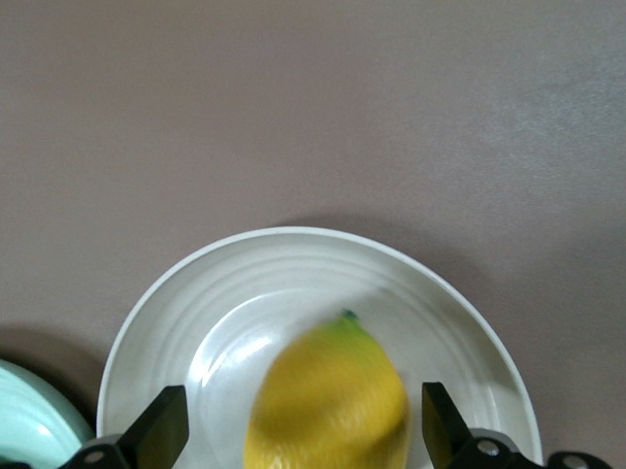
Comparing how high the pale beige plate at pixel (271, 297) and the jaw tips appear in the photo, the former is higher.
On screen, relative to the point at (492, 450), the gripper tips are higher.
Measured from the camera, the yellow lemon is 0.140 m away.
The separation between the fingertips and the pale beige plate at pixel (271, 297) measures 0.044 m.
